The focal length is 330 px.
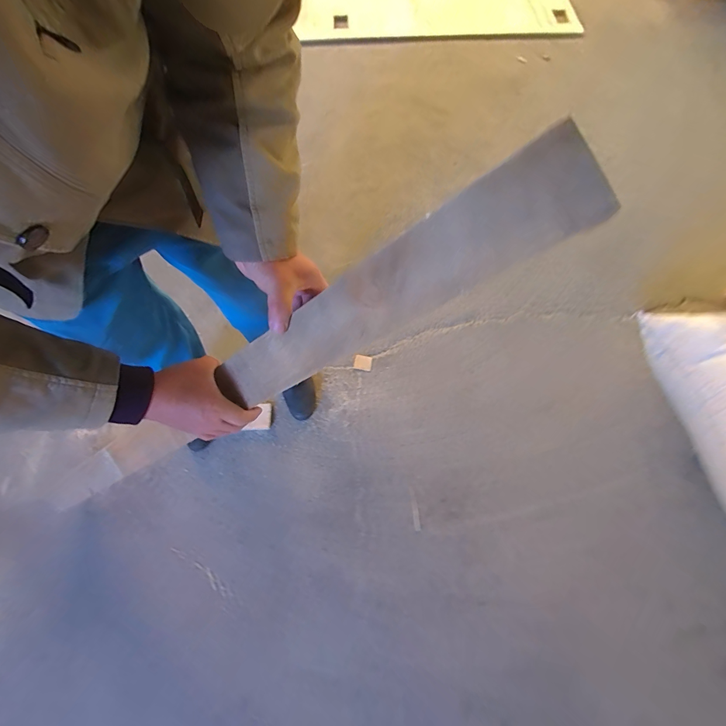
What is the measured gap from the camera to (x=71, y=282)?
470 mm

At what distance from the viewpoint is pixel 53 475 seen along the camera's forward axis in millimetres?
1012

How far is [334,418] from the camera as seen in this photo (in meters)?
1.072

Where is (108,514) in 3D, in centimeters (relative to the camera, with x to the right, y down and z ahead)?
(-74.7, 44.3, 97.5)

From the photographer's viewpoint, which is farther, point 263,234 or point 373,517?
point 373,517

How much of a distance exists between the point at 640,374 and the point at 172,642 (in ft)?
5.368

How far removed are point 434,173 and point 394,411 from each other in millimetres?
1118

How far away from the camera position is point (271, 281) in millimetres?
373

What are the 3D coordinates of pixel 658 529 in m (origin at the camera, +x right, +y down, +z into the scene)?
(0.856, 0.483, 0.963)

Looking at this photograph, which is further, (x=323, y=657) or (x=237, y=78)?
(x=323, y=657)

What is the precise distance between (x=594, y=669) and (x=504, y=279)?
115.0 cm

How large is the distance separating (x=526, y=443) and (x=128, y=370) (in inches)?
42.32

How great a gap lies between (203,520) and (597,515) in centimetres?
116.8

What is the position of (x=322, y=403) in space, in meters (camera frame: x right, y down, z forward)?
(-0.133, 0.133, 1.089)

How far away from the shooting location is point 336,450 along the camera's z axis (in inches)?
40.71

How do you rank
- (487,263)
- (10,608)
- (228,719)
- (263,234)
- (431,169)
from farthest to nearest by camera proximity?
(431,169) > (10,608) > (228,719) > (263,234) > (487,263)

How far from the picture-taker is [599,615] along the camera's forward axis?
35.30 inches

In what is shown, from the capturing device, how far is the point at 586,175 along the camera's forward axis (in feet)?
0.777

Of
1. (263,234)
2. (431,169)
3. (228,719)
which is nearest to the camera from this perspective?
(263,234)

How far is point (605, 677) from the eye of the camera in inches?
32.89

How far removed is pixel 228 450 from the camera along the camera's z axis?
1.035 meters

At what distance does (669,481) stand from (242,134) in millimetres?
1374
